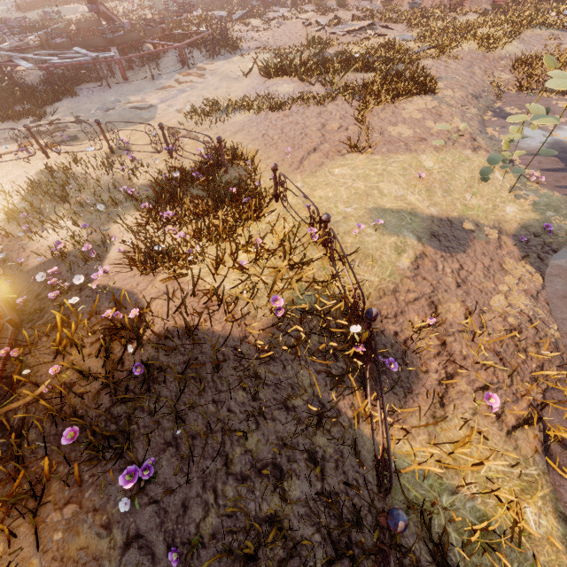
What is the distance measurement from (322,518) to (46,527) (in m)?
2.79

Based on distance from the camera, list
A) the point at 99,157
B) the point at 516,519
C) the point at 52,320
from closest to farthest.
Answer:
1. the point at 516,519
2. the point at 52,320
3. the point at 99,157

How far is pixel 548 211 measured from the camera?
6.55 m

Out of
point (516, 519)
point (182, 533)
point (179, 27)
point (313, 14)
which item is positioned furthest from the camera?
point (313, 14)

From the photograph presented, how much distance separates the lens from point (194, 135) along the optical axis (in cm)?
934

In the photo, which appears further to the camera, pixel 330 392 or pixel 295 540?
pixel 330 392

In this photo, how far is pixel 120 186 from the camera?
768 centimetres

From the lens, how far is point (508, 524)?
9.82ft

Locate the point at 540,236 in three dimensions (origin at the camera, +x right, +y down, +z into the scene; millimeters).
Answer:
(5543, -1002, 6105)

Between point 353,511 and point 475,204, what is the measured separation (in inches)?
273

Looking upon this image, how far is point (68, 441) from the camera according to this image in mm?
3010

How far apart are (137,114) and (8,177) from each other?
4856mm

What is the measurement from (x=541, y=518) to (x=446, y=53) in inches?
704

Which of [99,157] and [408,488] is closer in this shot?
[408,488]

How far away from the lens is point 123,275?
5.43m

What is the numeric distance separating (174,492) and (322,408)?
1809mm

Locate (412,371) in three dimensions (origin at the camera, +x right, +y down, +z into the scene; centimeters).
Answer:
(198, 135, 435)

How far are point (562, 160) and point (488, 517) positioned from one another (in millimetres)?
9803

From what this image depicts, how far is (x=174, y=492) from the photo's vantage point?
2959 mm

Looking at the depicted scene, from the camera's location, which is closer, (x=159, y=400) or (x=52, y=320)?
(x=159, y=400)

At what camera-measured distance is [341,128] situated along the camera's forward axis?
29.4 ft

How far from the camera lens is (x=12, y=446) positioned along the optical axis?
331 centimetres

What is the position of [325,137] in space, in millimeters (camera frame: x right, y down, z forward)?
(1279, -4430, 8617)
